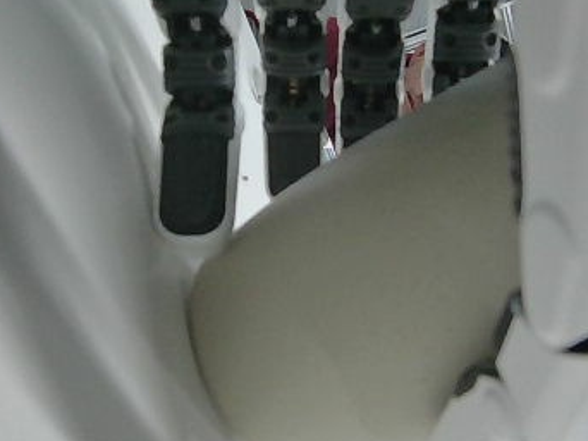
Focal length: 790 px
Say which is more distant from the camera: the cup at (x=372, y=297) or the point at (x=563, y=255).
cup at (x=372, y=297)
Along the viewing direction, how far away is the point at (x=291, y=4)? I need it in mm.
166
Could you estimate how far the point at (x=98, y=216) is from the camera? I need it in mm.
150
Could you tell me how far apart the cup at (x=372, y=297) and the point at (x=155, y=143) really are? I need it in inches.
3.9
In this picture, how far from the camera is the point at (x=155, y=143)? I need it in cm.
21.2
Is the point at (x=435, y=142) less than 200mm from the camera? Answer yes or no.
Yes.
